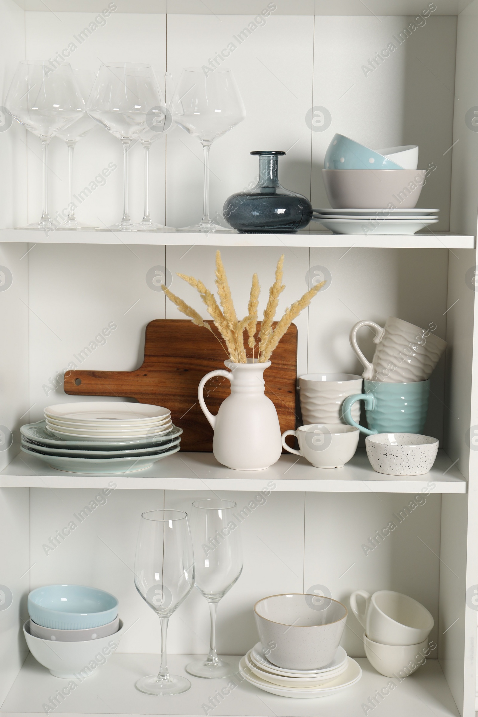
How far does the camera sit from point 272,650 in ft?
3.95

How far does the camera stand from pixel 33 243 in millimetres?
1329

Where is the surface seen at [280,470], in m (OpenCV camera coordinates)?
(0.07, 0.19, 1.18)

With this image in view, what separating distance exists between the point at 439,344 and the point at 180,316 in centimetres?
48

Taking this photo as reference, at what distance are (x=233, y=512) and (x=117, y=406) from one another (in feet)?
0.98

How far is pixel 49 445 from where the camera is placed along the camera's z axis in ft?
3.77

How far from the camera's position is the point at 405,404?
4.05ft

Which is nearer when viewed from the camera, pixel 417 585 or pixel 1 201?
pixel 1 201

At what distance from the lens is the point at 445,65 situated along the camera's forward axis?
1.27 m

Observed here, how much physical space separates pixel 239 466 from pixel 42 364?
18.0 inches

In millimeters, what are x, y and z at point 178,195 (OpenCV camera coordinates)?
(-113, -307, 1307)

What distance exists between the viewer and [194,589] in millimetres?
1384

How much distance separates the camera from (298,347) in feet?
4.37

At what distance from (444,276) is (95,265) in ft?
2.17

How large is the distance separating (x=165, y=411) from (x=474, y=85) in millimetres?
760

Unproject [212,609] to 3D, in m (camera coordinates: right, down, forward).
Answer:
(-0.05, 0.45, 1.25)

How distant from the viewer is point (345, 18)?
1.27 meters

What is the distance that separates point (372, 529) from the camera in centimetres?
136

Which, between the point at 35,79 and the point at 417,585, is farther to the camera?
the point at 417,585

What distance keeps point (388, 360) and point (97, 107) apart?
652 mm
